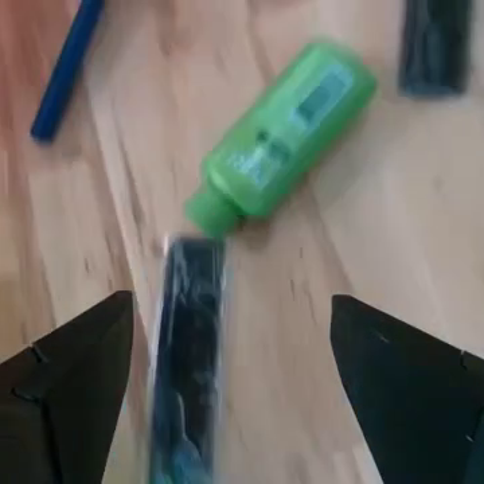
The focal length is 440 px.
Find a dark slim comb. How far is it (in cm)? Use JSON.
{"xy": [191, 351], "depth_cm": 19.7}
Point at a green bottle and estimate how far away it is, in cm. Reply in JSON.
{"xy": [278, 135], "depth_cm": 17.8}
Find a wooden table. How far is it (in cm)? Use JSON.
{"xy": [351, 242], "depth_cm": 19.3}
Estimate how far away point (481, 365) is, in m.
0.069
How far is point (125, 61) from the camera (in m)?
0.221
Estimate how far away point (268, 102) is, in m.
0.178
